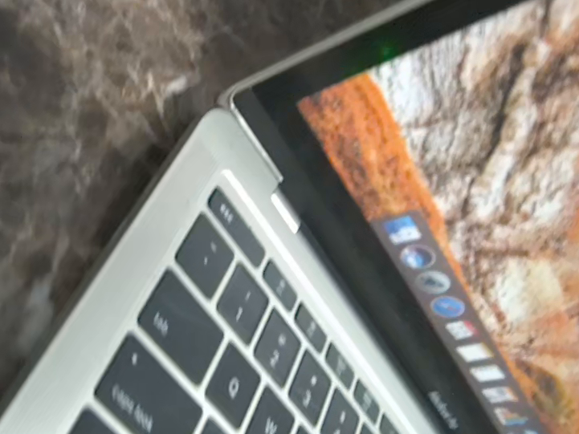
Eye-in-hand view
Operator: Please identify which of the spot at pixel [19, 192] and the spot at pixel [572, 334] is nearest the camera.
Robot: The spot at pixel [19, 192].
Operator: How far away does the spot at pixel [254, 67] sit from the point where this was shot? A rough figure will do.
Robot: About 18 cm.
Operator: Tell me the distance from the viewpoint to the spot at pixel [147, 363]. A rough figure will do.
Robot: About 13 cm.
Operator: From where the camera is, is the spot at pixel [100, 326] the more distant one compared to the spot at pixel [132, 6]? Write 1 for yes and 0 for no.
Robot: 0
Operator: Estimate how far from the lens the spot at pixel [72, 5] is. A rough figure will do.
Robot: About 13 cm.
